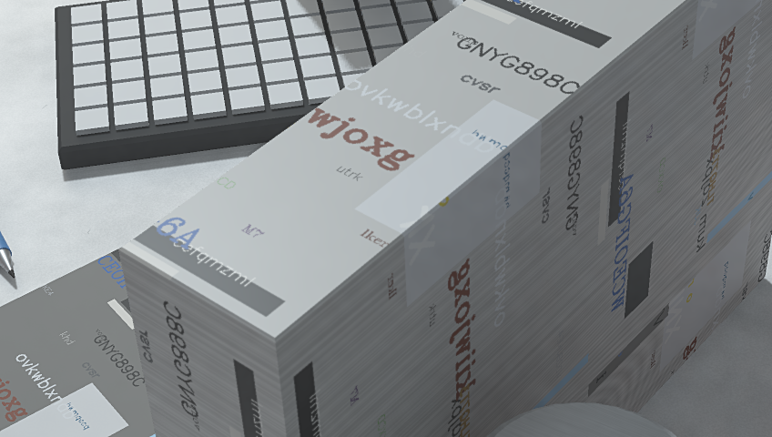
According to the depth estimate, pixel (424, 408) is 48.5 centimeters from the camera.
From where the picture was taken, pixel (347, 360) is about 43.6 centimeters away.
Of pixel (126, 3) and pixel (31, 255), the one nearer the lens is pixel (31, 255).
